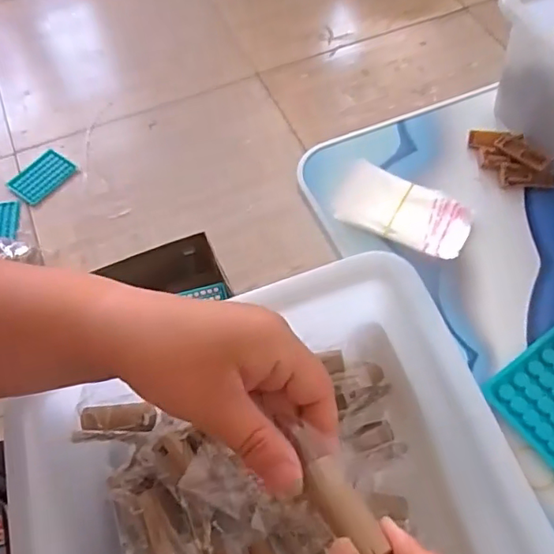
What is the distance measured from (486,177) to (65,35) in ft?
4.442

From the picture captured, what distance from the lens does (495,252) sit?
44.6cm

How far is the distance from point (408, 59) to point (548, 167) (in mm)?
981

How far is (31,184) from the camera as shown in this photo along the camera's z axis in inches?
47.15

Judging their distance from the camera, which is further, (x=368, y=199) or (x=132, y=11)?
(x=132, y=11)

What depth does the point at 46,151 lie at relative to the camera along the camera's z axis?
1220mm

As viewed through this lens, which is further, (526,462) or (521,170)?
(521,170)

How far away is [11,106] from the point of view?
1.305 m

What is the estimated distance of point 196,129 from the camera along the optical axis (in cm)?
125.2

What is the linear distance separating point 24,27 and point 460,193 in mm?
1444

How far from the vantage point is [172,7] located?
1.469 meters

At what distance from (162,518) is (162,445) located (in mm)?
58

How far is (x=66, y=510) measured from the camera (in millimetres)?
371

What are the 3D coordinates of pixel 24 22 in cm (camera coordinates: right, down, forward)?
(-69.3, -69.9, 147.8)

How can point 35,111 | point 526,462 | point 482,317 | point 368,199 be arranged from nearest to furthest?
1. point 526,462
2. point 482,317
3. point 368,199
4. point 35,111

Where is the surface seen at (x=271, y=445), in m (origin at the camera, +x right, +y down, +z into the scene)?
(-0.003, 0.077, 0.246)

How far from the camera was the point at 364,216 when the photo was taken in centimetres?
46.2

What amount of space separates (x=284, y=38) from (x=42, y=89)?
0.627m

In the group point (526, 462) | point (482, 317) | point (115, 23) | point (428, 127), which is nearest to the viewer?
point (526, 462)

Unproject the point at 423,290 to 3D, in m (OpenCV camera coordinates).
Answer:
(0.099, 0.009, 0.365)

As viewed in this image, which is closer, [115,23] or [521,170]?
[521,170]

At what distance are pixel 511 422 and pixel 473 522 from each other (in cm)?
7.3

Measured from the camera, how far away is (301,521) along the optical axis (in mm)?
382
